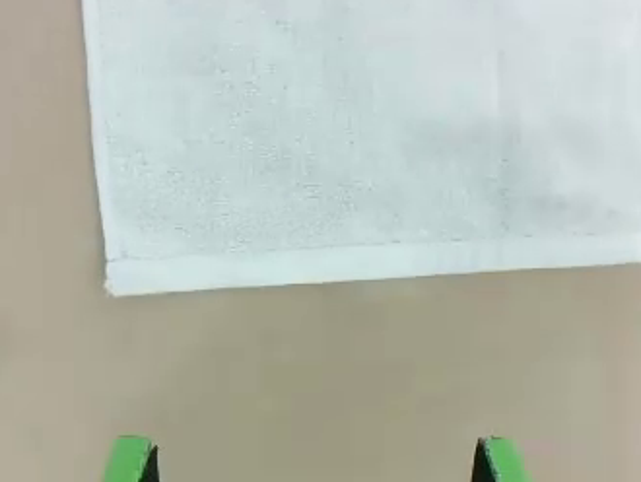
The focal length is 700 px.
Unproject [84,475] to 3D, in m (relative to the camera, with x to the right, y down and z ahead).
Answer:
(-0.123, 0.121, 0.338)

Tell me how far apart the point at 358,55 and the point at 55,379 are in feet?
0.680

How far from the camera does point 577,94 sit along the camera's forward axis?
0.322m

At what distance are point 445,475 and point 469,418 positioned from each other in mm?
38

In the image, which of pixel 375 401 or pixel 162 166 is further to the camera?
pixel 375 401

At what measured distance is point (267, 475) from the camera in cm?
35.7

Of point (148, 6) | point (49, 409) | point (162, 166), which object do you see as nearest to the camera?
point (148, 6)

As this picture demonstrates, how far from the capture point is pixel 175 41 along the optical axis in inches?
11.17

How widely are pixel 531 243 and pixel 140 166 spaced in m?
0.191

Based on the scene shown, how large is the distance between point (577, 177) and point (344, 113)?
12.4cm

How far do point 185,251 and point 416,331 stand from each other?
120 mm

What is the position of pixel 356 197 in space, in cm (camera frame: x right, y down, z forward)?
(1.6, -2.0, 31.9)

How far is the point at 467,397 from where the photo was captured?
1.194 feet

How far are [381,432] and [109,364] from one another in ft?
0.475

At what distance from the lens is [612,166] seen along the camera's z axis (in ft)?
1.109

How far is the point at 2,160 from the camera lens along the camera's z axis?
0.932 feet

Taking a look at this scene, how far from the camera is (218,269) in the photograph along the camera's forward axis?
1.042 ft

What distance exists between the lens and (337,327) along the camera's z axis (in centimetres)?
33.7

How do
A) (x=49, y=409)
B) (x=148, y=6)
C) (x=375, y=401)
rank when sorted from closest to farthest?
(x=148, y=6) → (x=49, y=409) → (x=375, y=401)

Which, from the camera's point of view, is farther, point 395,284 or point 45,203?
point 395,284

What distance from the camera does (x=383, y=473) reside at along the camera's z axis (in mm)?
370

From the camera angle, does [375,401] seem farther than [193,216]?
Yes

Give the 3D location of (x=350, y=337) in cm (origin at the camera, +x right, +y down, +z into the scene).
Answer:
(1.5, 4.7, 34.0)
